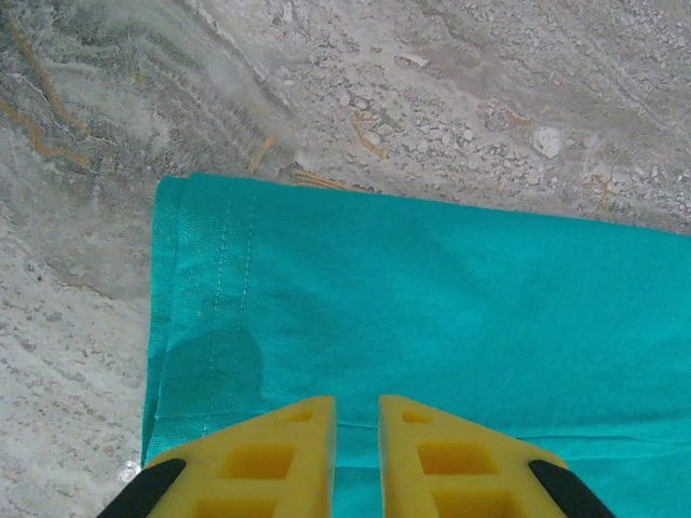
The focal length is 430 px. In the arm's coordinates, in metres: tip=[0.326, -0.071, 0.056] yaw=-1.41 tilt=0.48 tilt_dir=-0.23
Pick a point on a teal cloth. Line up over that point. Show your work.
Teal cloth: at (541, 328)
Spot straight below the gripper: (332, 372)
Error right in the image ≈ 0.071 m
Error up in the image ≈ 0.012 m
Image right, in the arm's axes = (cos(yaw), sin(yaw)) = (cos(-1.41), sin(-1.41)) = (0.160, -0.987)
Image up, in the arm's axes = (-sin(yaw), cos(yaw)) = (0.987, 0.160)
Move = error right × image right + error up × image up = 0.071 × (0.160, -0.987) + 0.012 × (0.987, 0.160) = (0.023, -0.068) m
Target = tip + move = (0.326, -0.071) + (0.023, -0.068) = (0.349, -0.139) m
Distance to move = √(0.023² + (-0.068)²) = 0.072 m
Lined up before the move (within 0.02 m)? 0.072 ≥ 0.02, so no
